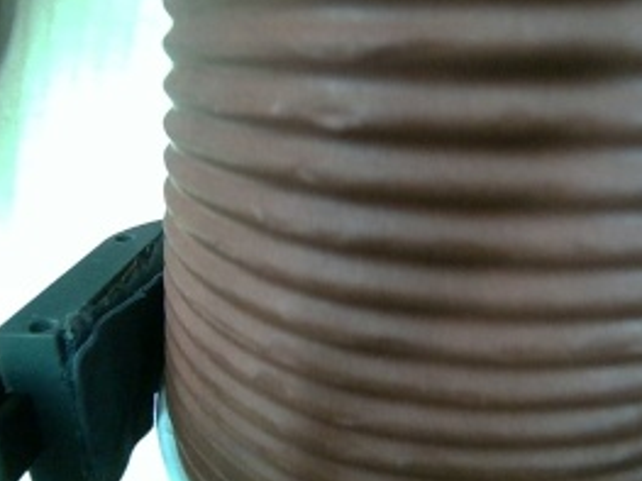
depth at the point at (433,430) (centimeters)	4.8
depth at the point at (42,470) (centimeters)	6.5
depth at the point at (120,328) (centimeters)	7.1
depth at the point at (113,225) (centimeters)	15.1
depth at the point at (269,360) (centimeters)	5.2
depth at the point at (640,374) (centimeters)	4.6
